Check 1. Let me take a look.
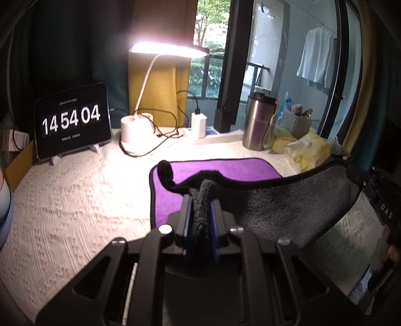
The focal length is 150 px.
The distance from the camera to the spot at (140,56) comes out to 303 millimetres.
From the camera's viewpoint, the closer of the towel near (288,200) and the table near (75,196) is the towel.
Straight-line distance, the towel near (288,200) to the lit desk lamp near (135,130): 367 millimetres.
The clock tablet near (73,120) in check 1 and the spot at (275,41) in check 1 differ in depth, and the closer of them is the clock tablet near (73,120) in check 1.
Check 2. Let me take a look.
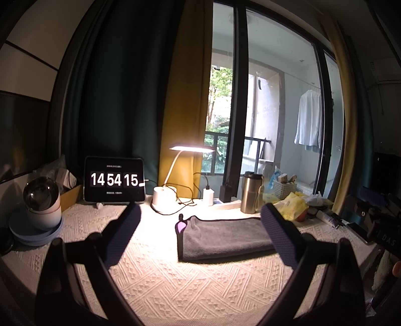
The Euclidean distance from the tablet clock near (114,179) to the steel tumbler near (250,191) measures 527 millimetres.
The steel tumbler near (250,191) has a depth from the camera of 566 millimetres.
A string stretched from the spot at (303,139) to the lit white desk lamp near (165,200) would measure 1935 millimetres.
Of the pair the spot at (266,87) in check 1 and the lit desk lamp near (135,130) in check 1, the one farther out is the spot at (266,87) in check 1.
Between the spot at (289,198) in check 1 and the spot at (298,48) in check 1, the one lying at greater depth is the spot at (298,48) in check 1.
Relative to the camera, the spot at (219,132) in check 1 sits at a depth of 457 millimetres.
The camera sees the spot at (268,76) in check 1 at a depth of 1898 millimetres.
